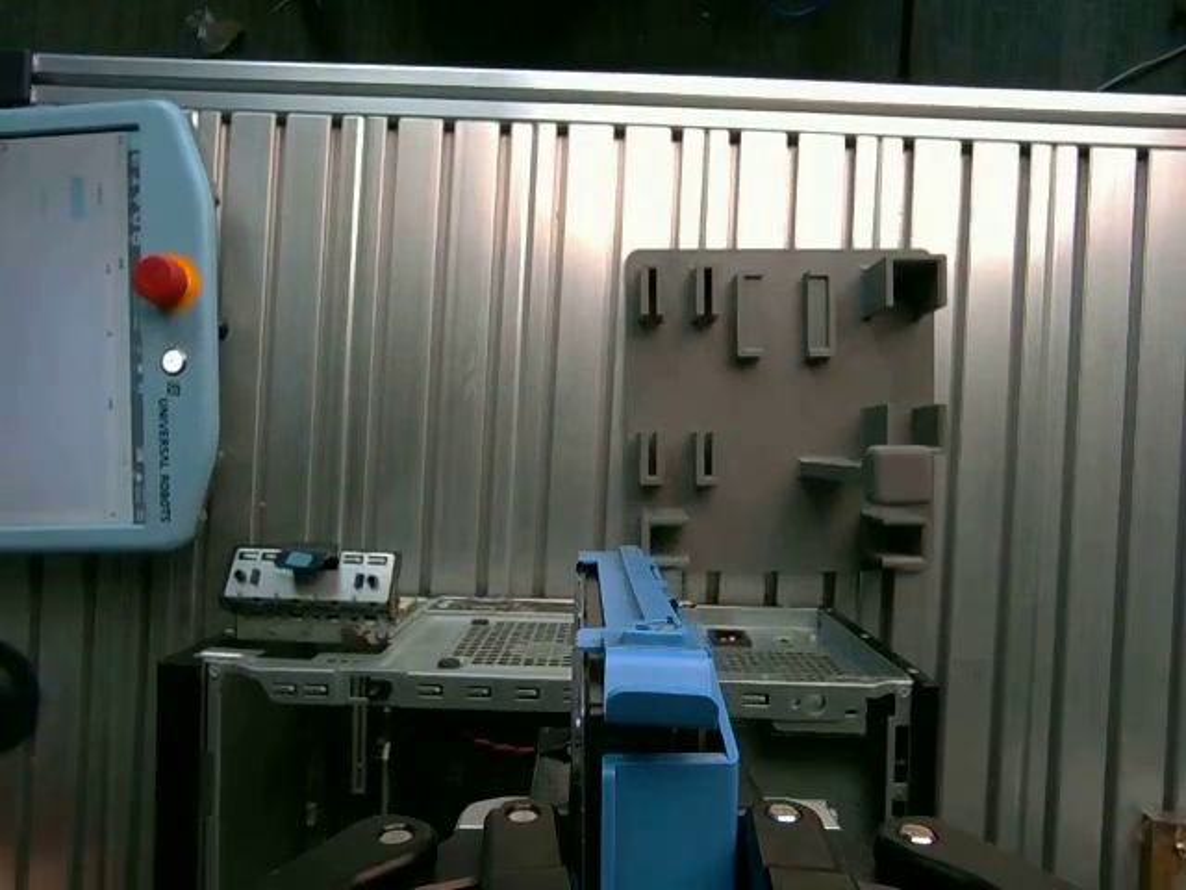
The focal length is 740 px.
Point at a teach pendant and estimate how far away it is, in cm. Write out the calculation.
Position in the image: (93, 316)
Endpoints: (111, 104), (111, 549)
Span in pixels = 549 - 104 = 445 px
Real span ≈ 29.1 cm
Distance = focal length · real span / span in pixels = 740 · 29.1 / 445 = 48.4 cm
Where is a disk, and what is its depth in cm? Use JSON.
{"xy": [640, 725], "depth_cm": 11.2}
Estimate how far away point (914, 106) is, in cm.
49.9
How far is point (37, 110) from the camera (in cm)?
48.0
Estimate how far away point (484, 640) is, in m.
0.394
